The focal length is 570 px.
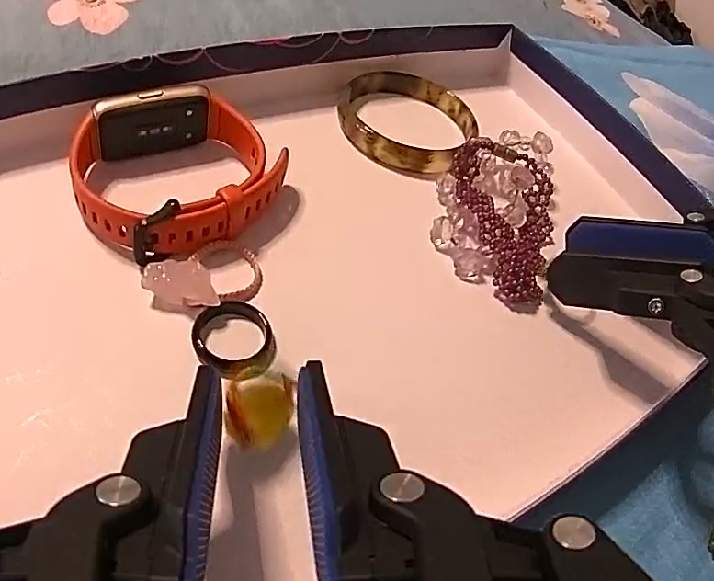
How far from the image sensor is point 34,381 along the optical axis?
5.24 inches

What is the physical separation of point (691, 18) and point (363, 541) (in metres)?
1.82

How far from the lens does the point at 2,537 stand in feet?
0.21

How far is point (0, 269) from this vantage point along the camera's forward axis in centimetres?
15.0

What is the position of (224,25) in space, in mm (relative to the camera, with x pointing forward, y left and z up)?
(388, 96, 201)

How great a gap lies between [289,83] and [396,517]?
190mm

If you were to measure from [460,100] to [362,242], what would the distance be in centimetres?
9.9

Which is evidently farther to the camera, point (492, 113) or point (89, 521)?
point (492, 113)

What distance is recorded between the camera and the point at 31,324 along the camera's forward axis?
0.14 meters

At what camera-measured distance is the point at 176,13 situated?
0.38 meters

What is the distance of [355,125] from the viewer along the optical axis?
0.716ft

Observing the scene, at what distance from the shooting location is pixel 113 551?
0.212 ft

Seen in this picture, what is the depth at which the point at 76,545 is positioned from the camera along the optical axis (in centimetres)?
6.0

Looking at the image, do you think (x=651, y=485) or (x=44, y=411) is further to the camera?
(x=651, y=485)

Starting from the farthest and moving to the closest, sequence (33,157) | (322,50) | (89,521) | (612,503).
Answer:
(322,50) → (33,157) → (612,503) → (89,521)

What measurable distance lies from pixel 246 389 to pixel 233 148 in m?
0.11

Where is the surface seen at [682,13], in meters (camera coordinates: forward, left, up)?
(1.355, -1.027, 0.781)

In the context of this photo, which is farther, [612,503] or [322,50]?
[322,50]

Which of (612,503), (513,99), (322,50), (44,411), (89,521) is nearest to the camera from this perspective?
(89,521)

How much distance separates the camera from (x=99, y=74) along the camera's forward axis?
0.18 m

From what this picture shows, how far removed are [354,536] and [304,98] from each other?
194 millimetres

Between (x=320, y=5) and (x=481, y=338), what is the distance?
1.209ft

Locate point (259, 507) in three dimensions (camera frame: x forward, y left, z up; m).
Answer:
(0.131, 0.022, -0.054)
